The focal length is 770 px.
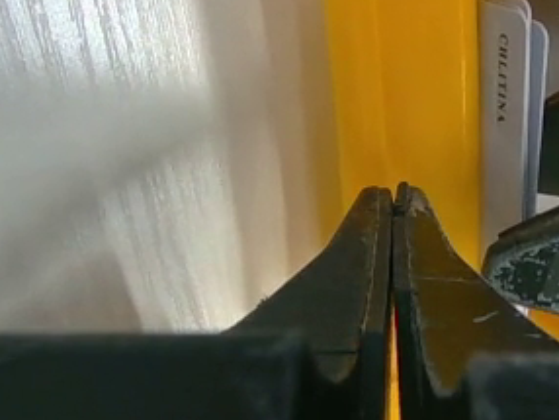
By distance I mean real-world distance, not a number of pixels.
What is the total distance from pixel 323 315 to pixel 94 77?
0.260 feet

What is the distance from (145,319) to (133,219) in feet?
0.078

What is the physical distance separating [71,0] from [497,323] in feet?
0.312

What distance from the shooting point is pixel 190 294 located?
0.177 m

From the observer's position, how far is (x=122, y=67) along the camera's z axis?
14.8 cm

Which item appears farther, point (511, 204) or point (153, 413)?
point (511, 204)

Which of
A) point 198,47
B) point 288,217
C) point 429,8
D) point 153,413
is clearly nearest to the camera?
point 153,413

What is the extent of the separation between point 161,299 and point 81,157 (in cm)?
3.9

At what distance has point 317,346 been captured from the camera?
78mm

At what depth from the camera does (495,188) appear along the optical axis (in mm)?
148

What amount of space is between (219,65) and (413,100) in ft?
0.140

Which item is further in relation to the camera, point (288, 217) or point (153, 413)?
point (288, 217)

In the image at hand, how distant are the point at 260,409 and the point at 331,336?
4.5cm

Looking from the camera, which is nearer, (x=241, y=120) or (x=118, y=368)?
(x=118, y=368)

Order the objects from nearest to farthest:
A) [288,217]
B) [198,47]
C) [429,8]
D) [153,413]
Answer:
[153,413] → [429,8] → [198,47] → [288,217]

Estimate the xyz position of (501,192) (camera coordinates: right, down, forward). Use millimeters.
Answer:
(44, -3, 147)

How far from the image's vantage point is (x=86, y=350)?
0.121 ft

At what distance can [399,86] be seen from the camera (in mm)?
142

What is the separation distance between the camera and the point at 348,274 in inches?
3.90

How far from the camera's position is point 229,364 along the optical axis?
0.035 meters

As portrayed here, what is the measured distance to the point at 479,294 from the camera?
0.091 m

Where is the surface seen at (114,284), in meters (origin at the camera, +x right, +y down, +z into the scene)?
(-0.033, 0.014, 0.164)

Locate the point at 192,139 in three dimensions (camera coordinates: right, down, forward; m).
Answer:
(-0.018, -0.015, 0.163)
